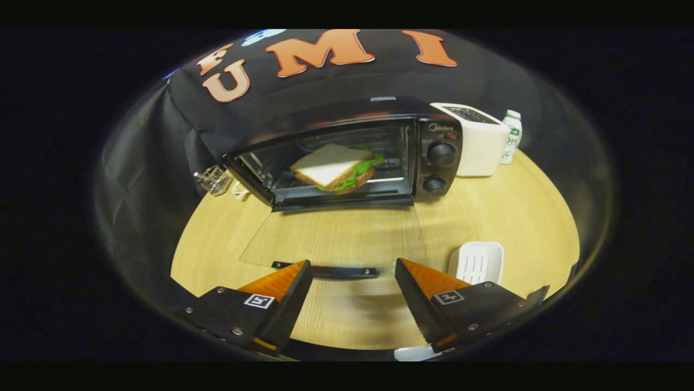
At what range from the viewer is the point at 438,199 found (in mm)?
252

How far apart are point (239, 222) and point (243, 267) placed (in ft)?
0.49

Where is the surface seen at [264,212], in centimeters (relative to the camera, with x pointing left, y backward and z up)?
(13.0, -41.3, -7.2)

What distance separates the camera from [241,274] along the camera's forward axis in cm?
29.7

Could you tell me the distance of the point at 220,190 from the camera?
583 mm

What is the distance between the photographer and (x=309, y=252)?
0.931 feet

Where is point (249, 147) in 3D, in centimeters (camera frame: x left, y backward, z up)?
(11.0, -25.6, 6.3)

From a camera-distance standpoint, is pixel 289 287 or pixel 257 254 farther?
pixel 257 254

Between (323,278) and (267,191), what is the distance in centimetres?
21.4

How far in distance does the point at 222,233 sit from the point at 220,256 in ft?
0.27

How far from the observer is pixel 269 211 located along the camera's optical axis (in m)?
0.41

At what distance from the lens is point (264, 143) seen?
24.6cm

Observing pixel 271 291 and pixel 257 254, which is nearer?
pixel 271 291

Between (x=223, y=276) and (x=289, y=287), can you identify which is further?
(x=223, y=276)

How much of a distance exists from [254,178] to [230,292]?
0.26 meters

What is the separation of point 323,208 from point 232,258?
0.27m

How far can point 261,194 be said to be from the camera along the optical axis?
1.112 ft

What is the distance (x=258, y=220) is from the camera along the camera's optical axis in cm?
40.1

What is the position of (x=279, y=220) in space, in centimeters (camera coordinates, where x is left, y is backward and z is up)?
(7.8, -35.6, -7.9)

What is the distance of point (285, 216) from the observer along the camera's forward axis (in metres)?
0.36
